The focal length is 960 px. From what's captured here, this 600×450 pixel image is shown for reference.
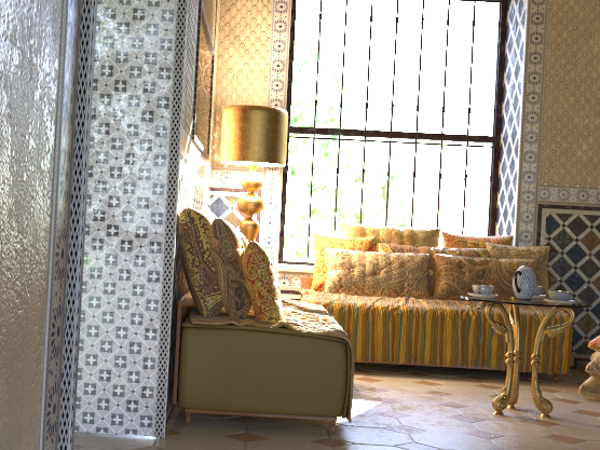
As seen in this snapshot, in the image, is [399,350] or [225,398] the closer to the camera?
[225,398]

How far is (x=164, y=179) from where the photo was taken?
21.2 ft

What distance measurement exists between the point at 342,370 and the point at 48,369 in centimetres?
432

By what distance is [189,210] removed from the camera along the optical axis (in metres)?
7.06

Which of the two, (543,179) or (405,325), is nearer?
(405,325)

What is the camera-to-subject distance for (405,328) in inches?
402

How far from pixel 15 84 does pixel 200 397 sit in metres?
4.87

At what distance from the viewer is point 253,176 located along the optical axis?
34.9 ft

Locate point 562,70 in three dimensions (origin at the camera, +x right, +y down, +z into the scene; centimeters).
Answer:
(312, -184, 1166)

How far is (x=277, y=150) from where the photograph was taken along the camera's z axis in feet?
34.4

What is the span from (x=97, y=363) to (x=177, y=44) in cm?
224

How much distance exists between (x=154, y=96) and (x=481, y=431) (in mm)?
3582

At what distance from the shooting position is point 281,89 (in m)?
11.5

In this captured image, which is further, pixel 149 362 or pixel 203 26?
pixel 203 26

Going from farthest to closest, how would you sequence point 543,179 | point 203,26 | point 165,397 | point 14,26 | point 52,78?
1. point 543,179
2. point 203,26
3. point 165,397
4. point 52,78
5. point 14,26

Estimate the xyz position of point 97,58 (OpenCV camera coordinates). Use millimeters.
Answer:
(-1383, -1136, 6447)

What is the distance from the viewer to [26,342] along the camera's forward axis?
97.8 inches

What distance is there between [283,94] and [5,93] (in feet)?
31.0

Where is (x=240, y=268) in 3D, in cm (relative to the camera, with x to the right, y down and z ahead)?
(-45, 32, 712)

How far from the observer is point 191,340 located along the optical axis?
6846 mm

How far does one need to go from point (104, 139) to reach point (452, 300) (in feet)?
17.8

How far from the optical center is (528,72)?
11.6 m

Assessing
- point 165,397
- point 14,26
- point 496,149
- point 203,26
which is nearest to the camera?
point 14,26
